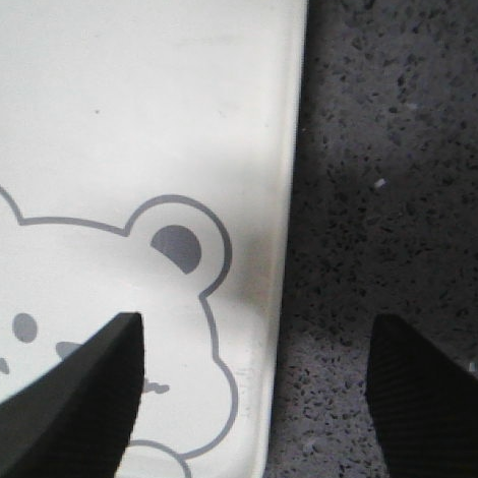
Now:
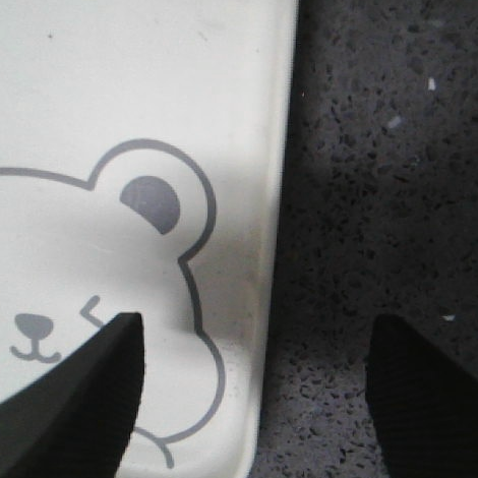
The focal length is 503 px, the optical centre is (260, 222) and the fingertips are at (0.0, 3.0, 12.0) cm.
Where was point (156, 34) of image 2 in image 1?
[184, 111]
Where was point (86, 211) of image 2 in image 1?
[122, 253]
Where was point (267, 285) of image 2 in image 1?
[276, 314]
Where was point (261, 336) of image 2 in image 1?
[270, 362]
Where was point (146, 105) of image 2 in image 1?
[175, 167]
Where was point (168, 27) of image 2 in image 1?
[194, 107]
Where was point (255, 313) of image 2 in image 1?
[265, 342]
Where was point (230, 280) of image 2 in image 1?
[243, 313]
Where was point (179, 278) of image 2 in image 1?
[199, 311]
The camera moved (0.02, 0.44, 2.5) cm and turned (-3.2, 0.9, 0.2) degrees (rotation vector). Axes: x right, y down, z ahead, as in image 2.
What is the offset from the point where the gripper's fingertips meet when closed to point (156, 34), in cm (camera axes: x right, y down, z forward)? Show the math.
Match in image 1: (184, 111)
Lens distortion: small
With the camera's turn undone = (184, 111) rotated by (3.2, -0.9, -0.2) degrees = (174, 81)
Shift in y = 81 − 34 = 47 px
Pixels from centre = 81 − 222 = -141 px
Depth = (focal length × move down − pixels from centre × move ahead) / shift = (503 × 0.44 − (-141) × 2.5) / 47 = (221.32 − (-352.5)) / 47 = 573.82 / 47 = 12.2 cm
Right of the camera = (x − centre x) × depth / focal length = (156 − 260) × 12.2 / 503 = -2.5 cm
Down from the camera = (y − centre y) × depth / focal length = (34 − 222) × 12.2 / 503 = -4.6 cm
Offset = (right, down, depth) − fingertips = (-2.5, -4.6, 12.2) − (0.0, 3.0, 12.0) = (-2.5, -7.6, 0.2) cm
Between the fingers? no
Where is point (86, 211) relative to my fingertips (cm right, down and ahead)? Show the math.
Match in image 1: (122, 253)
Lens distortion: small
With the camera's turn undone = (122, 253) rotated by (3.2, -0.9, -0.2) degrees = (114, 225)
Shift in x = 114 − 86 = 28 px
Pixels from centre = 114 − 260 = -146 px
Depth = (focal length × move right − pixels from centre × move ahead) / shift = (503 × 0.02 − (-146) × 2.5) / 28 = (10.06 − (-365)) / 28 = 375.06 / 28 = 13.4 cm
Right of the camera = (x − centre x) × depth / focal length = (86 − 260) × 13.4 / 503 = -4.6 cm
Down from the camera = (y − centre y) × depth / focal length = (211 − 222) × 13.4 / 503 = -0.3 cm
Offset = (right, down, depth) − fingertips = (-4.6, -0.3, 13.4) − (0.0, 3.0, 12.0) = (-4.6, -3.3, 1.4) cm
Between the fingers? no
